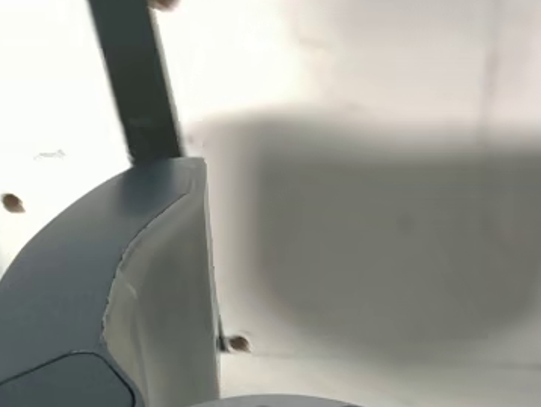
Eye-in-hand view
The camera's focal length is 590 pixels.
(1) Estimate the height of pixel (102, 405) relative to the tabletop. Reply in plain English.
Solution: Relative to the tabletop, the height of pixel (102, 405) is 128 millimeters.
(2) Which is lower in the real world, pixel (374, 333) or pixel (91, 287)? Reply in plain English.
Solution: Of pixel (374, 333) and pixel (91, 287), pixel (374, 333) is lower.
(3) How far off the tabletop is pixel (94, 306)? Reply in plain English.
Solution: Measured up from the tabletop, pixel (94, 306) is at 113 millimeters.
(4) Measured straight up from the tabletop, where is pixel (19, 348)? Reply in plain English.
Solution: Measured up from the tabletop, pixel (19, 348) is at 121 millimeters.
